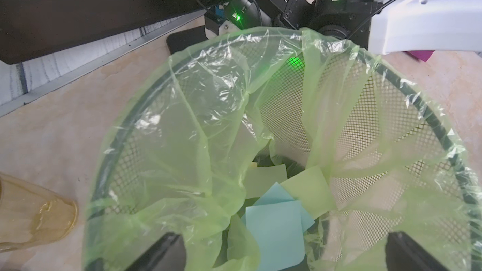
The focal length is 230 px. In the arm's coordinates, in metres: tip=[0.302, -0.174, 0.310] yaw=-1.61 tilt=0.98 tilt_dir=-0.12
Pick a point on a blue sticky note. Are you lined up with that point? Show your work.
Blue sticky note: at (273, 225)
Spot straight below the gripper: (252, 237)
Offset right in the picture ~ 0.024 m
Offset up in the picture ~ 0.012 m
Picture right, in the arm's axes = (cos(yaw), sin(yaw)) = (cos(-1.61), sin(-1.61)) = (-0.039, -0.999)
Picture up, in the arm's axes = (-sin(yaw), cos(yaw)) = (0.999, -0.039)
Move = offset right * picture right + offset up * picture up = 0.024 * (-0.039, -0.999) + 0.012 * (0.999, -0.039) = (0.011, -0.024) m
Goal = tip + move = (0.302, -0.174) + (0.011, -0.024) = (0.313, -0.198) m
Distance to move = sqrt(0.011**2 + (-0.024)**2) = 0.026 m
Lined up (within 0.02 m)? 0.026 >= 0.02, so no
